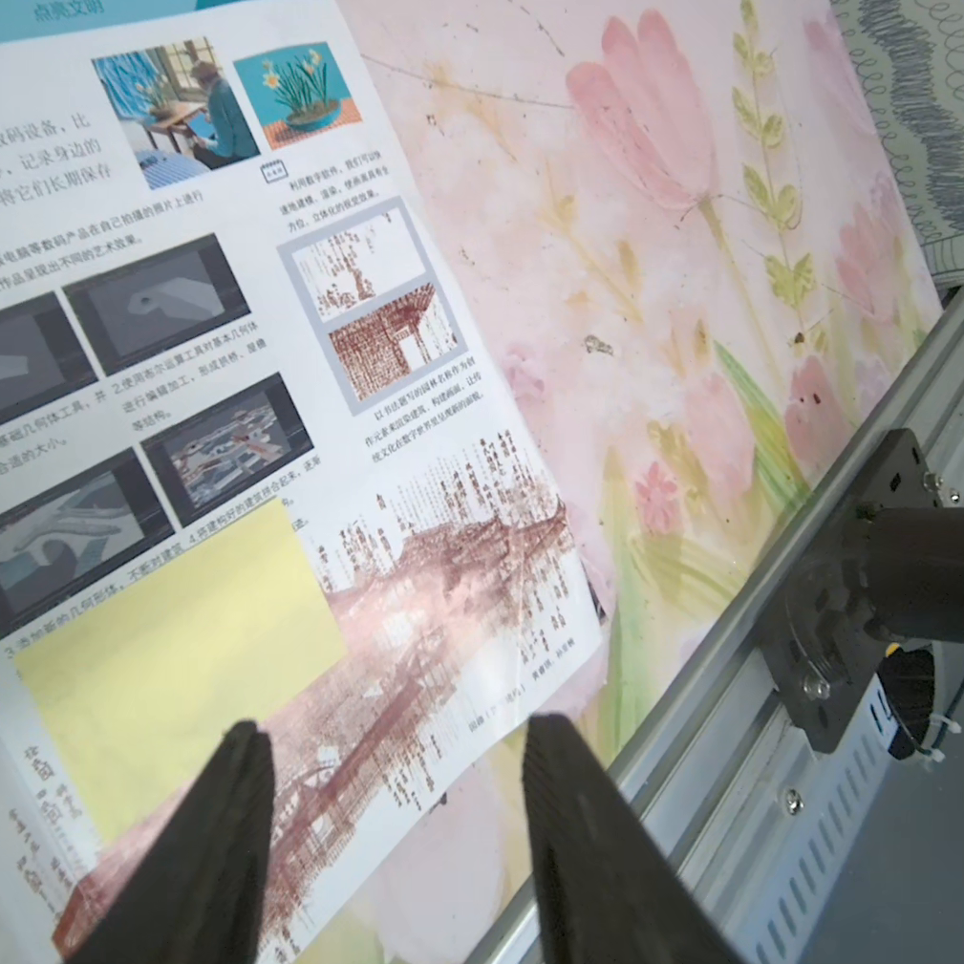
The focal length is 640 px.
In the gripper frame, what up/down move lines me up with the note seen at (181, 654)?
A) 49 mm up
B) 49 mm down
B
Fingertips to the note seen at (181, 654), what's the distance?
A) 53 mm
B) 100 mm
B
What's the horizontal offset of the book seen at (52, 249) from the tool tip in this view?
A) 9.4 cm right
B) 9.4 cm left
B
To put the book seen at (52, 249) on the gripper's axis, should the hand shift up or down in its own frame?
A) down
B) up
B
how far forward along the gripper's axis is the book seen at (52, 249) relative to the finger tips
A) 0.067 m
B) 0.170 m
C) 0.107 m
C
